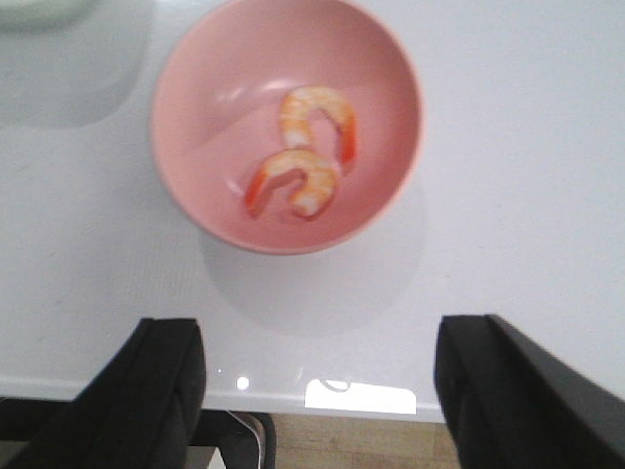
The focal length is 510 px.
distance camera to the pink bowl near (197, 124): 27.8 centimetres.
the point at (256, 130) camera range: 30.4 centimetres.
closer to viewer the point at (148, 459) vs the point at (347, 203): The point at (148, 459).
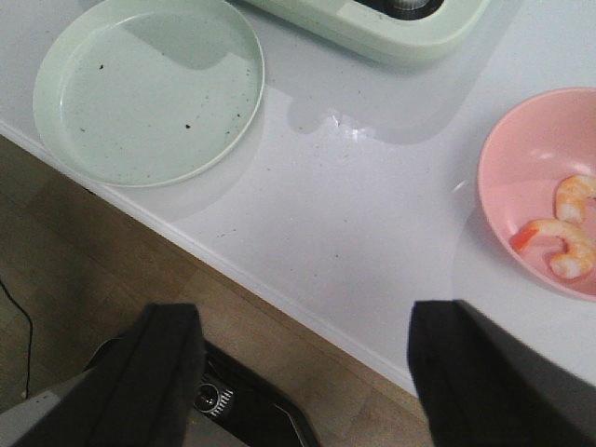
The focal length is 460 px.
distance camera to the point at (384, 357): 30.3 centimetres.
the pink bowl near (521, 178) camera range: 32.3 centimetres.
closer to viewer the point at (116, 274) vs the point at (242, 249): The point at (242, 249).
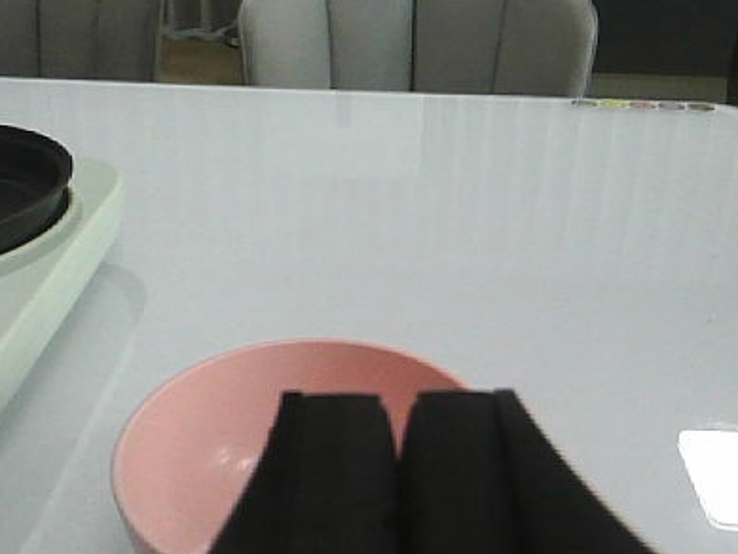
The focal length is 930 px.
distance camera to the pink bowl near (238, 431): 37.0 centimetres.
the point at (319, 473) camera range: 9.6 centimetres.
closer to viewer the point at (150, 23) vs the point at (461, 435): The point at (461, 435).
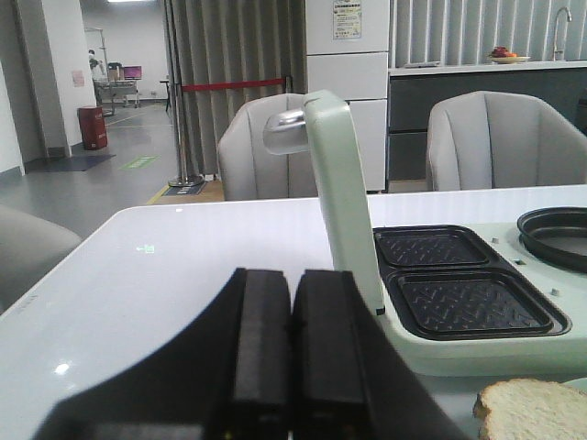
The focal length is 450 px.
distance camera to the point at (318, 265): 63.4 centimetres.
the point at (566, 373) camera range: 37.4 centimetres.
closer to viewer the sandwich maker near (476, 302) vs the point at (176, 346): The point at (176, 346).
